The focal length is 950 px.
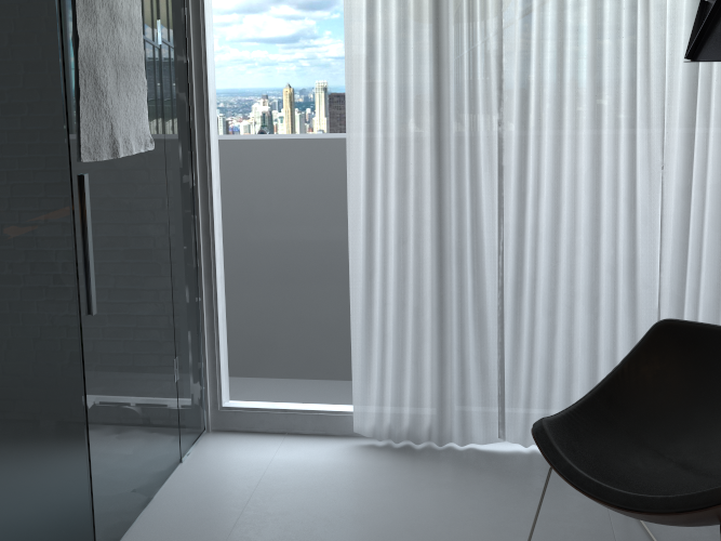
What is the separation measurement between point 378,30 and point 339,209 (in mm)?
761

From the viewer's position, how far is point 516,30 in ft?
12.1

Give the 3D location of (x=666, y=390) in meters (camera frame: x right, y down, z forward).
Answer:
(1.03, 0.40, 3.29)

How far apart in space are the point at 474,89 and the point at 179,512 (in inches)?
75.7

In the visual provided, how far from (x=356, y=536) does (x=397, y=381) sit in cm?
83

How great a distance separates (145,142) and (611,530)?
211 cm

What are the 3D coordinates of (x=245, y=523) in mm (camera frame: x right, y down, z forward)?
(-405, 885, 3407)

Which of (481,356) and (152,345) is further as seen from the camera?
(481,356)

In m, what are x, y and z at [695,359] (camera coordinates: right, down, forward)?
(1.12, 0.30, 3.28)

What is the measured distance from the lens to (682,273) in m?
3.71

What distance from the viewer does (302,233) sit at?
407 centimetres

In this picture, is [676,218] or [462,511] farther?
[676,218]

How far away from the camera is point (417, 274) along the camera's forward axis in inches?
153

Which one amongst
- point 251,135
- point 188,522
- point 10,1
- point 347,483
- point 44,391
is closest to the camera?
point 10,1

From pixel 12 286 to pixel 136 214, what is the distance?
22.5 inches

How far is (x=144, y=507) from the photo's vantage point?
3.51 metres

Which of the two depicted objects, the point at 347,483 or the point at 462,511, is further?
the point at 347,483

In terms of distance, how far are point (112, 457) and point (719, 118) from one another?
2.52 m

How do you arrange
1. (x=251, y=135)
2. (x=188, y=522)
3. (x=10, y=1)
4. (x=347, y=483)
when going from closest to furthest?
(x=10, y=1) < (x=188, y=522) < (x=347, y=483) < (x=251, y=135)

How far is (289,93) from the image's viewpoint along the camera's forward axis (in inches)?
155

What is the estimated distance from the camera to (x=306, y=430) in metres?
4.19

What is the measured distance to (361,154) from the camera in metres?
3.87

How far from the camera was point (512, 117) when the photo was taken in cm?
376
